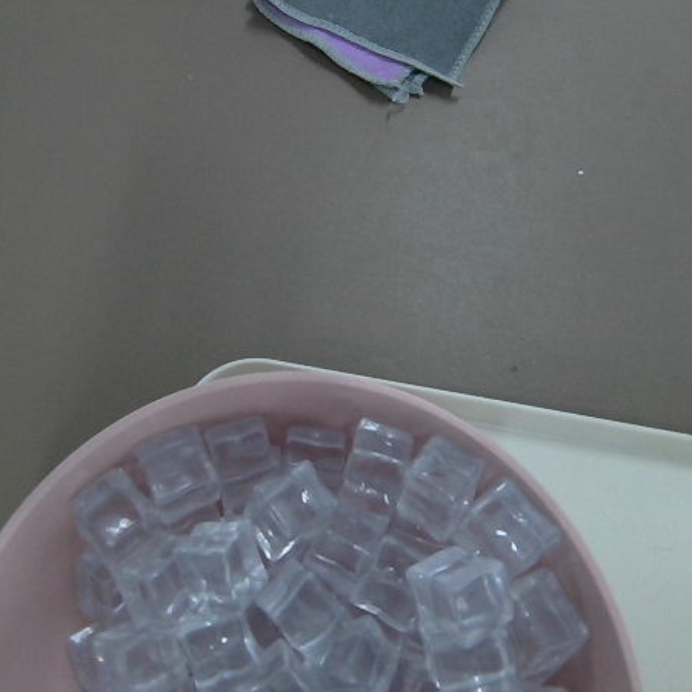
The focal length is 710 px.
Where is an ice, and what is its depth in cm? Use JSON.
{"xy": [503, 526], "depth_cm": 22.4}
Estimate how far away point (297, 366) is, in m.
0.333
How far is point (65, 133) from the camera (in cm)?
39.5
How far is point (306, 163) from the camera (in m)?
0.388
